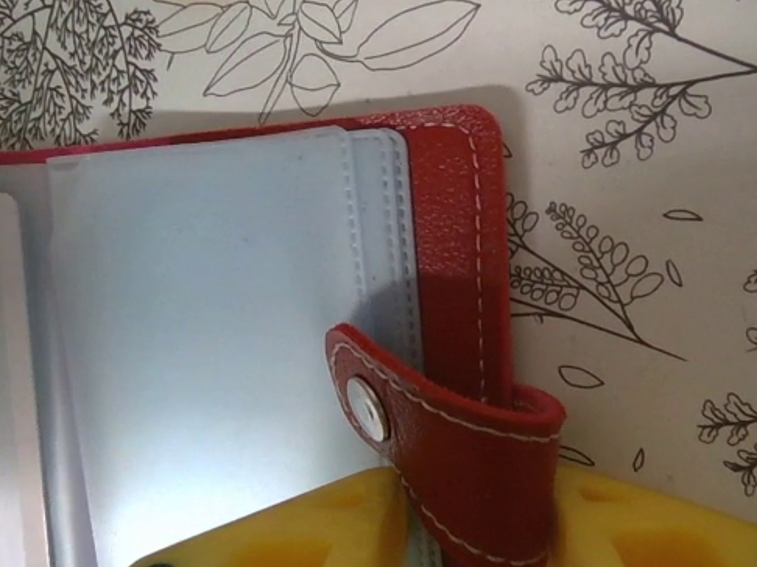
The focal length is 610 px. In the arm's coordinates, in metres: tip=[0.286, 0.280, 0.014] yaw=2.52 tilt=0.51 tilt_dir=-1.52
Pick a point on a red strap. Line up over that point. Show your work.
Red strap: pixel (475, 463)
Spot straight below the gripper: (471, 493)
Offset right in the picture ≈ 0.006 m
Offset up in the picture ≈ 0.012 m
Picture right, in the arm's axes = (cos(yaw), sin(yaw)) = (cos(2.52), sin(2.52)) = (-0.813, 0.582)
Picture up, in the arm's axes = (-sin(yaw), cos(yaw)) = (-0.582, -0.813)
Move = offset right * picture right + offset up * picture up = 0.006 * (-0.813, 0.582) + 0.012 * (-0.582, -0.813) = (-0.012, -0.006) m
New position = tip + move = (0.286, 0.280) + (-0.012, -0.006) = (0.274, 0.274) m
Distance to move = sqrt((-0.012)^2 + (-0.006)^2) = 0.013 m
Lined up before moving (within 0.02 m)? 0.013 < 0.02, so yes
